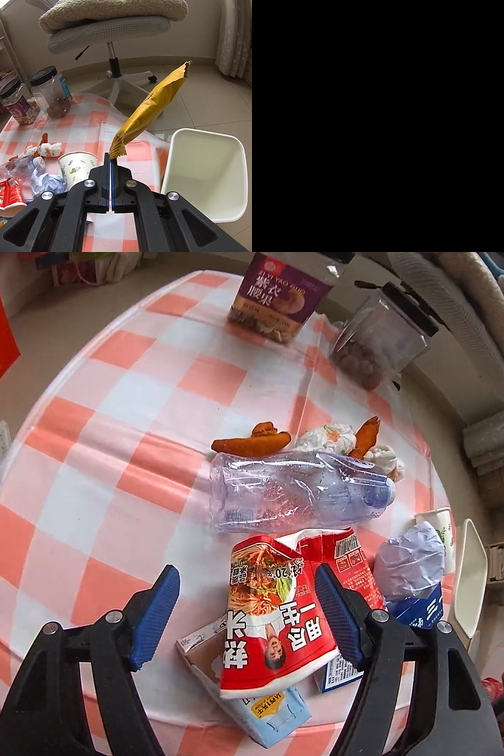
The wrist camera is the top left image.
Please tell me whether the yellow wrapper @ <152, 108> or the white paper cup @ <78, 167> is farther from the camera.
The white paper cup.

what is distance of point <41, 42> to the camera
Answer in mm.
Looks like 881mm.

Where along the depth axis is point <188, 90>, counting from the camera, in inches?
33.6in or so.

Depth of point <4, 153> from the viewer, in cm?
It's roughly 33.3cm from the lens.

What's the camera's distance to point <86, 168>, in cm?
The depth is 24.1cm.

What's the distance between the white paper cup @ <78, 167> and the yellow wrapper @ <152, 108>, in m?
That's roughly 0.204m.

